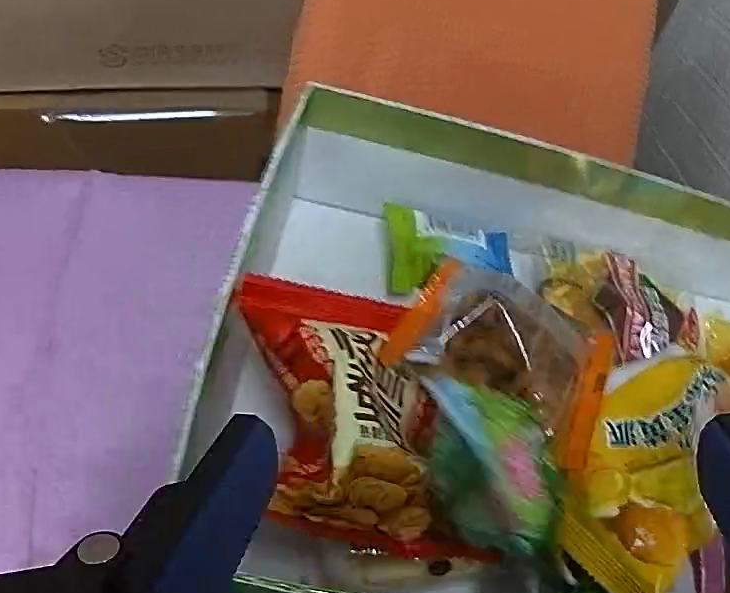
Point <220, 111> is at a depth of 62 cm.
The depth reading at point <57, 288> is 25 cm.
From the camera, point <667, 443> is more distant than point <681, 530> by 3 cm.
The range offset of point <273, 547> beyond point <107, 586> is 13 cm.
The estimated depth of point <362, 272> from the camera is 29 cm.
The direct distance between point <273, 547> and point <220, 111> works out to 52 cm.
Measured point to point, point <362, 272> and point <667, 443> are 16 cm apart.
